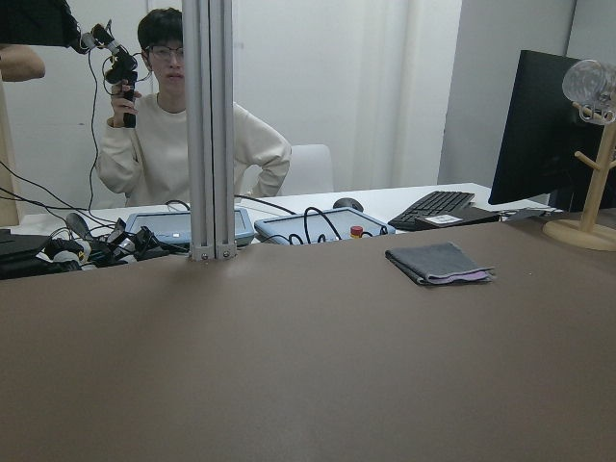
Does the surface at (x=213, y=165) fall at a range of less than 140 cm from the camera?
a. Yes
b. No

a

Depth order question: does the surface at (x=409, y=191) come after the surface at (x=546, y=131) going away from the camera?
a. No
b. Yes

b

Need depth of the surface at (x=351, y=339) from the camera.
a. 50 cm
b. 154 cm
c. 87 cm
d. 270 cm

a

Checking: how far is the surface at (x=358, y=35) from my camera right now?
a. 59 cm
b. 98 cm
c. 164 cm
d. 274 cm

d

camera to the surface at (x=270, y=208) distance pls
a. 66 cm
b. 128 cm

b

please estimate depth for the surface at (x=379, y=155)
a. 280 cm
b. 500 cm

a

